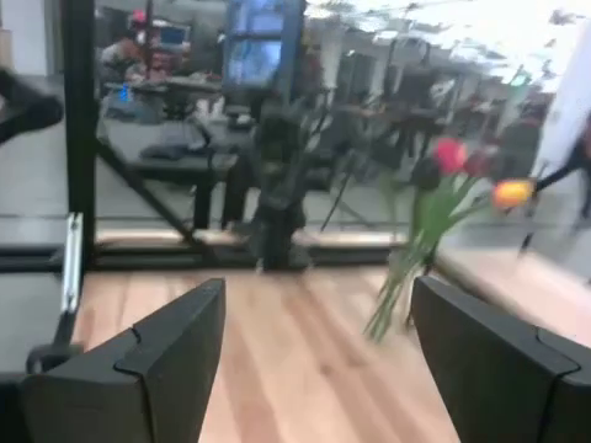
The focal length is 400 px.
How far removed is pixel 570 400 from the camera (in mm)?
57

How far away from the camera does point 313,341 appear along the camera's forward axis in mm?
604

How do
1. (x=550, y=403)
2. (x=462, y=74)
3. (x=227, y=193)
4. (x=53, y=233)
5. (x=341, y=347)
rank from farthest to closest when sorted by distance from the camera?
1. (x=462, y=74)
2. (x=53, y=233)
3. (x=227, y=193)
4. (x=341, y=347)
5. (x=550, y=403)

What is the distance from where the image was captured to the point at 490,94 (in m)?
4.08

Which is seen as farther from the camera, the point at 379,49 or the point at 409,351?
the point at 379,49

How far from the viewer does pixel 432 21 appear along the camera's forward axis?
162.36 inches

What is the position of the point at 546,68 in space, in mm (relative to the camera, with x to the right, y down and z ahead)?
(2334, -1430, 3782)

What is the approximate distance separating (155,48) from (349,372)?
3.62m

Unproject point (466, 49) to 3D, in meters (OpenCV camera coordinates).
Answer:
(1.719, -1.736, 4.081)

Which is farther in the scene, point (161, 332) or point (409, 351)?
point (409, 351)

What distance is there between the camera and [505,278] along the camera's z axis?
1.877 ft

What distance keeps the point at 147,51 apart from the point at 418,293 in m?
3.93

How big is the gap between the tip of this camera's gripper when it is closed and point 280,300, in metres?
0.60

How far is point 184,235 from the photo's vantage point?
710 mm

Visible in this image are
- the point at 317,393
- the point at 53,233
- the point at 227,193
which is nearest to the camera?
the point at 317,393

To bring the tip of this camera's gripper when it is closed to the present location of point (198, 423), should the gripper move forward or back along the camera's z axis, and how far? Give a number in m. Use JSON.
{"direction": "back", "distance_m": 0.025}

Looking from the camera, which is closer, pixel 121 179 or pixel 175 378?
pixel 175 378

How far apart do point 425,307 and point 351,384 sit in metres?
0.48

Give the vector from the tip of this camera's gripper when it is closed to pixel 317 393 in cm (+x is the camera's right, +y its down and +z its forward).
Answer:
(2.0, 20.0, 39.9)

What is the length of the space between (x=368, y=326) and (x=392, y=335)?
3.9 centimetres

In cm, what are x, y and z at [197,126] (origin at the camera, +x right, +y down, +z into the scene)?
(-38.4, -37.3, 155.2)

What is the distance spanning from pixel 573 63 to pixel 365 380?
4152 millimetres

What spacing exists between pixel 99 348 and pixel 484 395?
71mm

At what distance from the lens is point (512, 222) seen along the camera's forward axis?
166.13 inches

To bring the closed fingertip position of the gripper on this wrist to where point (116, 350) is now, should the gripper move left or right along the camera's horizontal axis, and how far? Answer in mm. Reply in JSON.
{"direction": "left", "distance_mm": 36}

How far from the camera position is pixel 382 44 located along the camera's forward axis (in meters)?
4.16

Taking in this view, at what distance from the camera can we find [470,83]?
4.13m
